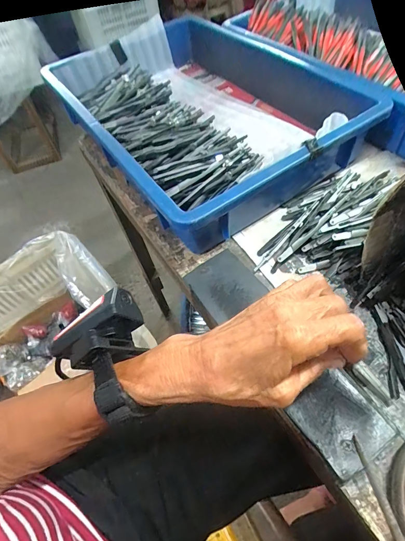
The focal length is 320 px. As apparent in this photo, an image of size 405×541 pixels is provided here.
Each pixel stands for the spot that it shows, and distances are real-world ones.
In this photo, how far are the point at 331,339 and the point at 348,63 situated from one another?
1.374 feet

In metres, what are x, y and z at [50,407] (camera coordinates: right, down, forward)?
(-0.109, 0.098, 0.229)

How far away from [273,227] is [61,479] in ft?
1.084

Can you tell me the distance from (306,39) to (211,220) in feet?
1.164

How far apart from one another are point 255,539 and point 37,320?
723 millimetres

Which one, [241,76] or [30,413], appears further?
[241,76]

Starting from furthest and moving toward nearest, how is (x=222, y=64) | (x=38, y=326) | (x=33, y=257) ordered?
(x=38, y=326) > (x=33, y=257) > (x=222, y=64)

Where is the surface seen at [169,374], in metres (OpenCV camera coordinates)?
(-0.022, 0.068, 0.208)

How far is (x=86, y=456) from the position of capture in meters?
0.314

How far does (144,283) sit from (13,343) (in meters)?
0.419

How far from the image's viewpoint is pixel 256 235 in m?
0.361

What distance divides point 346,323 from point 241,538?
13.54 inches

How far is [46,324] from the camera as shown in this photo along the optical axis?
34.10 inches

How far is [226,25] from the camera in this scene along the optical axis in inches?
20.97

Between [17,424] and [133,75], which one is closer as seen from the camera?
[17,424]

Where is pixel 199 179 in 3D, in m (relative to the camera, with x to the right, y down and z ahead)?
(-0.003, -0.094, 0.331)

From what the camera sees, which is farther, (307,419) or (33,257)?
(33,257)

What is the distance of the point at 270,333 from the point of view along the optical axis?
0.189 meters

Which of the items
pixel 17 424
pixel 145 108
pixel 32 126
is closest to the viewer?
pixel 17 424

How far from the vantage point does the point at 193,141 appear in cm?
35.2

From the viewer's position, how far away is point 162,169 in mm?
349

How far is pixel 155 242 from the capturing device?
376mm

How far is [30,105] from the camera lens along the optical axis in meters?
1.114
